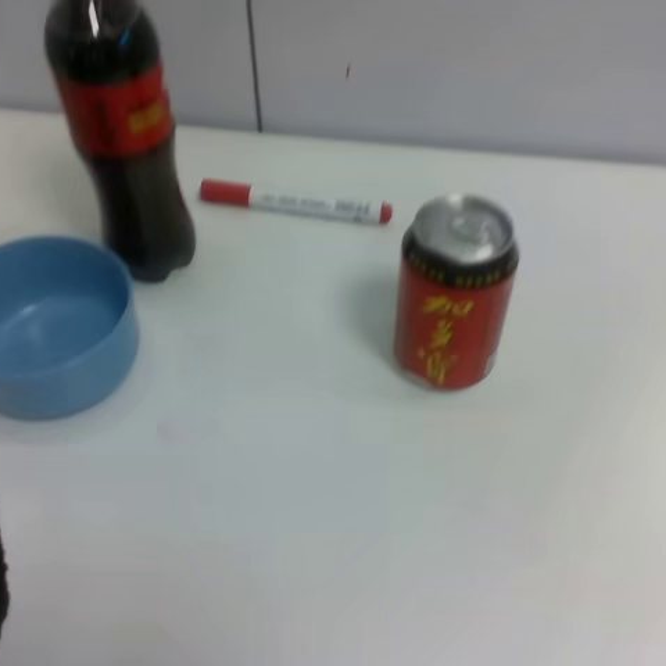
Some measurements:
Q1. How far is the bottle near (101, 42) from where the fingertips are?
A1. 39.1 cm

